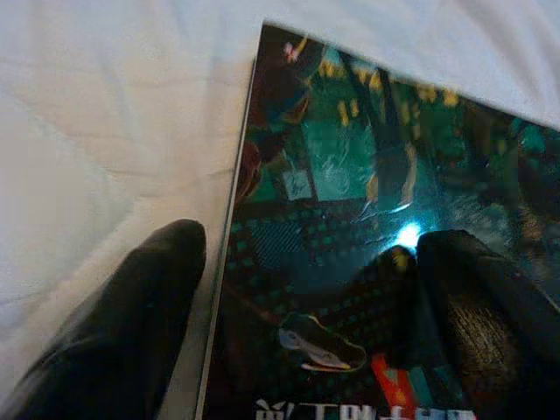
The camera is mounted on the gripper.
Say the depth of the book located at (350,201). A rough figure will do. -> Approx. 10 centimeters
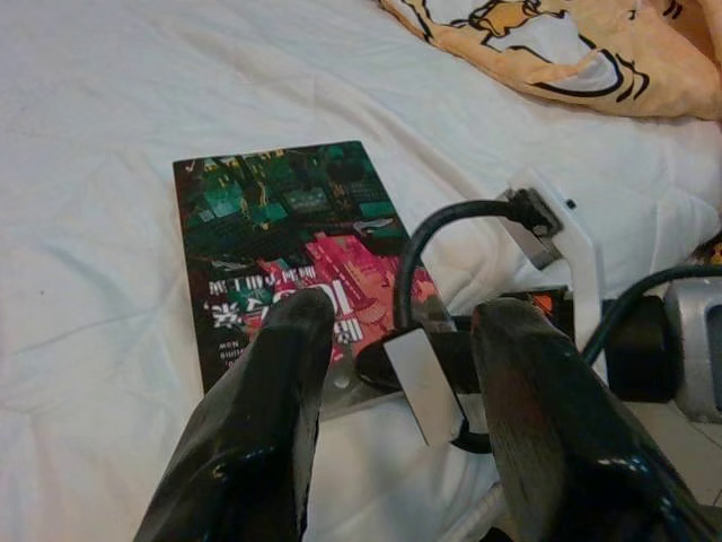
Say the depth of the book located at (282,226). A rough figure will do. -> Approx. 28 centimeters
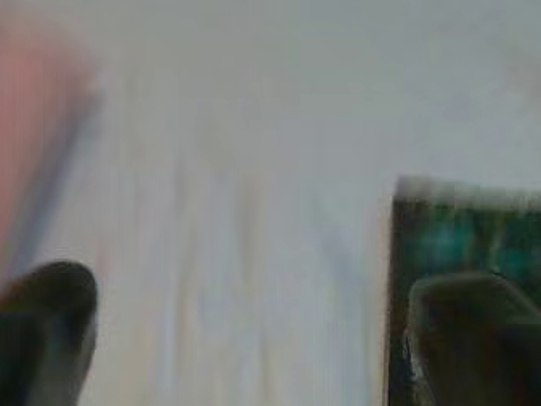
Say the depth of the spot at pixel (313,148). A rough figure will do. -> Approx. 47 centimeters
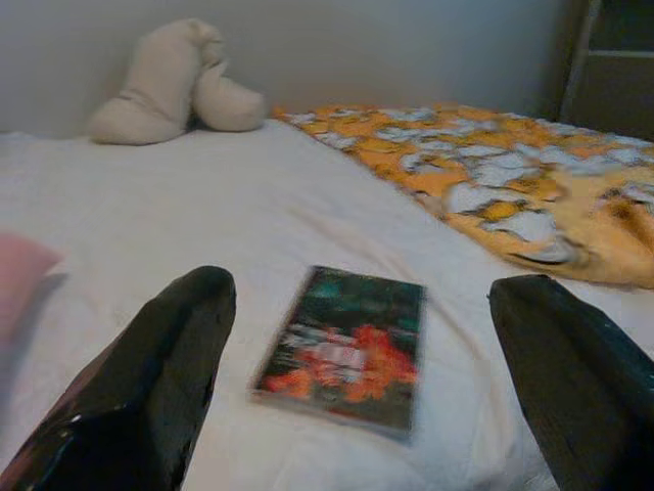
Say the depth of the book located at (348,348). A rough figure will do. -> Approx. 40 centimeters
